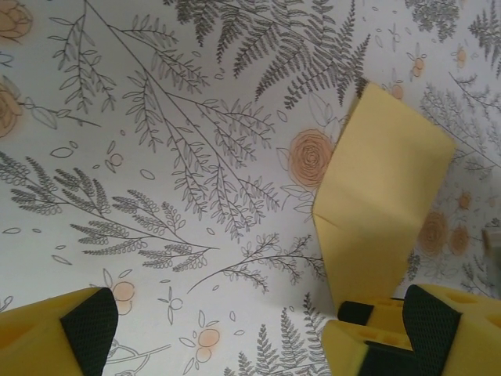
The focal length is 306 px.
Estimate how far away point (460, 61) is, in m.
0.276
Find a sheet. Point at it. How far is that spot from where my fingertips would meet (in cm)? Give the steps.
Where the fingertips would meet: pixel (259, 300), depth ≈ 9.4 cm
Sheet: pixel (384, 203), depth ≈ 23.8 cm
Ahead = object depth − fingertip depth = 23.8 − 9.4 = 14.4 cm
Right of the fingertips ≈ 10.1 cm
Down from the fingertips ≈ -2.3 cm
Distance = √(ahead² + right² + down²) = √(14.4² + 10.1² + (-2.3)²) = 17.7 cm
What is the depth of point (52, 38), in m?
0.138
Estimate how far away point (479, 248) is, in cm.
30.4
